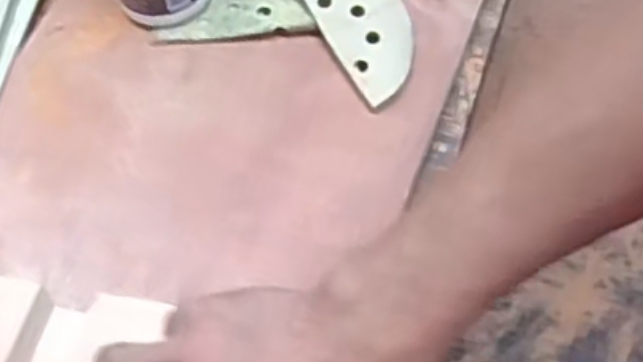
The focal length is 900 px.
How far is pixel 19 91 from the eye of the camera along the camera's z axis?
615mm

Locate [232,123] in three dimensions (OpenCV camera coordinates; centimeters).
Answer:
(-6.1, -3.9, 60.7)

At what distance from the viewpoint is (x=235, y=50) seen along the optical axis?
0.630m

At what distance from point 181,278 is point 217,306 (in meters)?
0.142

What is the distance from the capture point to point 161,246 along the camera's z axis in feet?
1.827

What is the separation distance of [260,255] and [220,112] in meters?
0.111

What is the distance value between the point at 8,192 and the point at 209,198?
0.433ft

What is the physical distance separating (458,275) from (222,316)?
108 mm

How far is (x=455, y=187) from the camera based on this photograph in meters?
0.399

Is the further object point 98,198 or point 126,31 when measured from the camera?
point 126,31

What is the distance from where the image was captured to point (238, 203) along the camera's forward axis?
0.577 meters

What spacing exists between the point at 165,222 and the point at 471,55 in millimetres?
250

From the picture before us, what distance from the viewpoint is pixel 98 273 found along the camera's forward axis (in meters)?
0.548

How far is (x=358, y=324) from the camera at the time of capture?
38.5cm

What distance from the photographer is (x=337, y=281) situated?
1.283 ft

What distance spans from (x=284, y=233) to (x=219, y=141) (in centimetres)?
8.2

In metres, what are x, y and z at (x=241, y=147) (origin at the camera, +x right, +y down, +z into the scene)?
(-0.054, -0.023, 0.598)

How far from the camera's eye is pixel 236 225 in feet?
1.867

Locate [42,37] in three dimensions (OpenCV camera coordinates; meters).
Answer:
(-0.206, -0.106, 0.647)
